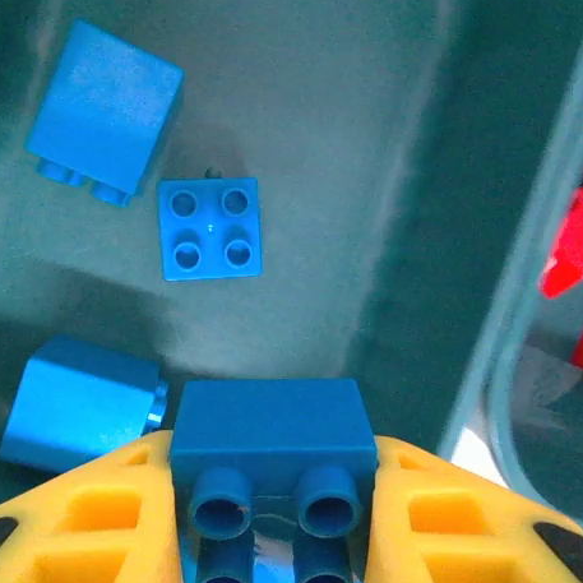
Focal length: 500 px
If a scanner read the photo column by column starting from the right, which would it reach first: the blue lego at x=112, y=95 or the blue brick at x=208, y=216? the blue brick
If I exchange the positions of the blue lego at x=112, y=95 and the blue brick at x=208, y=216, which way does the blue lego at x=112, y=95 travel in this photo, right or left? right
